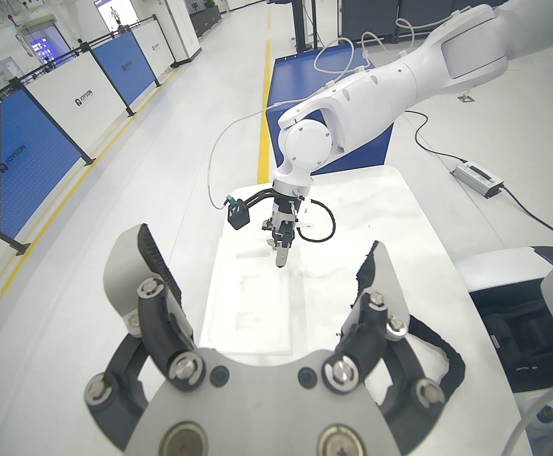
### Depth to the spot at 102,83, please. In feet, please. Round it. Say it as you would aloud.
Ten feet

### The spot at 439,225 or the spot at 284,325, farther from camera?
The spot at 439,225

### Of the spot at 71,43 and the spot at 73,172, which one is farther from the camera?
The spot at 71,43

